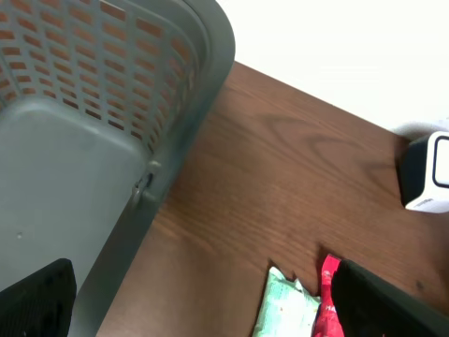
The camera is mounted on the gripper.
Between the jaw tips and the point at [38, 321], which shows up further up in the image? The jaw tips
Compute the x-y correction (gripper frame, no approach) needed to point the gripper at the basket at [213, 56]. Right 10 mm and up 49 mm
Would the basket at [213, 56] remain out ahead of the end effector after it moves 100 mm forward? Yes
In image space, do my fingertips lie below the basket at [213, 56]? Yes
